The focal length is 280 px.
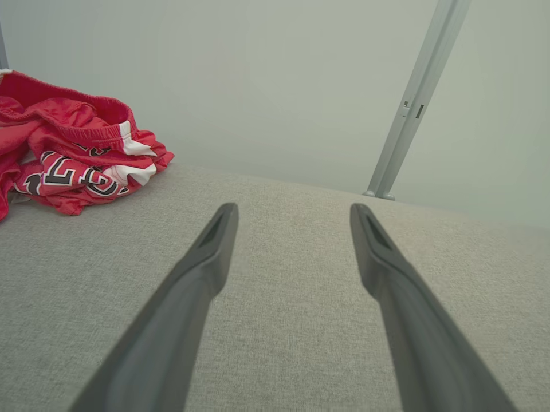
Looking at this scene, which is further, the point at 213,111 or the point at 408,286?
the point at 213,111

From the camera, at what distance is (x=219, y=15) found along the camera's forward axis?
1.948ft

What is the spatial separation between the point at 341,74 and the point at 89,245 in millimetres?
613

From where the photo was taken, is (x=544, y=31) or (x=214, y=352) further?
(x=544, y=31)

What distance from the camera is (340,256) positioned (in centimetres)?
31.9

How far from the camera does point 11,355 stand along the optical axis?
0.19m

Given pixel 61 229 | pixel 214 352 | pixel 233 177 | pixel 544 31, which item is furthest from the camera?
pixel 544 31

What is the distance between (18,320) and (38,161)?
0.20m

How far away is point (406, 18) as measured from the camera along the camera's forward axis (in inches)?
22.92

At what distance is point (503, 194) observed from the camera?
2.630 feet

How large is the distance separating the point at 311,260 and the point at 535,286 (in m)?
0.29

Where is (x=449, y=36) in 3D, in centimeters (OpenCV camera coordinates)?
(40.0, -39.0, 60.1)

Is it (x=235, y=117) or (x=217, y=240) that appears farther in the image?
(x=235, y=117)

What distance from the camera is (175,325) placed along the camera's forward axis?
0.209 feet

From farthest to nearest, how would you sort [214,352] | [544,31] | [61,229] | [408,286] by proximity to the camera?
[544,31] → [61,229] → [214,352] → [408,286]

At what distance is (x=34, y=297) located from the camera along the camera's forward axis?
0.23m

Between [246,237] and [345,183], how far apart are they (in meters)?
0.54

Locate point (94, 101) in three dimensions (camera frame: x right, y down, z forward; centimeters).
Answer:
(-23.7, -13.8, 36.7)

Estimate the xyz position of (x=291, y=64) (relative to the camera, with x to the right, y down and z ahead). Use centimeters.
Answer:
(4.1, -33.2, 64.0)

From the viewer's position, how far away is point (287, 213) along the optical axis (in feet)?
1.24

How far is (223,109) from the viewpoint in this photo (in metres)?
0.70

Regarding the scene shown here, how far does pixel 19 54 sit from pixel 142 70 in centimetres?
29.8

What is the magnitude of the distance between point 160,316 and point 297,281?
0.22 m
